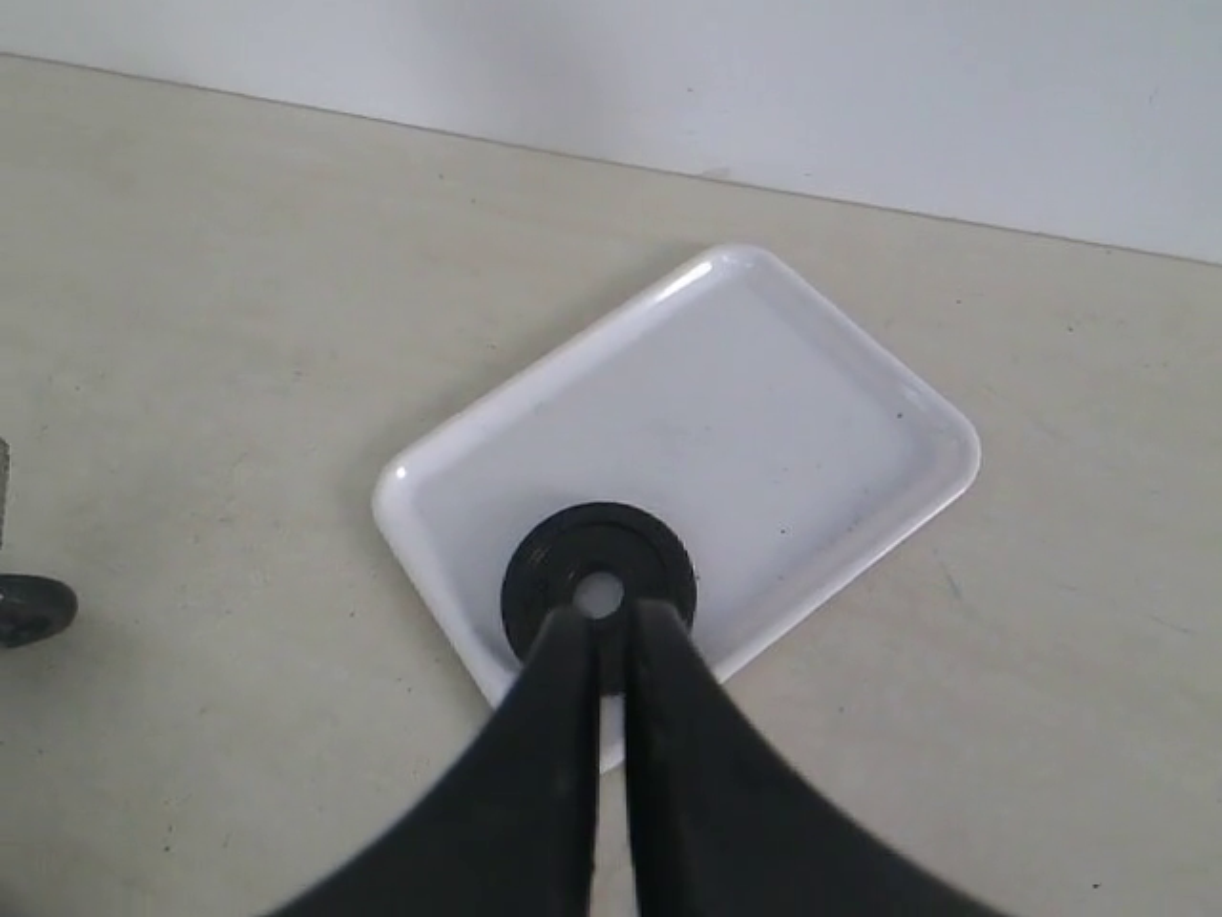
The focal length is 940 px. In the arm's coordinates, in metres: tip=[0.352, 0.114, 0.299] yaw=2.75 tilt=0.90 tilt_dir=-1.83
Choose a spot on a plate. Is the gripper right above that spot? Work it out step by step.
Plate: pixel (575, 545)
Going straight down, the gripper lands at: (710, 885)
Gap right in the picture ≈ -0.059 m
Gap up in the picture ≈ 0.150 m
Picture right, in the arm's axes = (cos(yaw), sin(yaw)) = (cos(2.75), sin(2.75)) = (-0.924, 0.382)
Picture up, in the arm's axes = (-sin(yaw), cos(yaw)) = (-0.382, -0.924)
Move = gap right × picture right + gap up × picture up = -0.059 × (-0.924, 0.382) + 0.150 × (-0.382, -0.924) = (-0.003, -0.161) m
Target = tip + move = (0.352, 0.114) + (-0.003, -0.161) = (0.349, -0.047) m
Distance to move = √((-0.003)² + (-0.161)²) = 0.161 m
Lined up (within 0.02 m)? 0.161 ≥ 0.02, so no
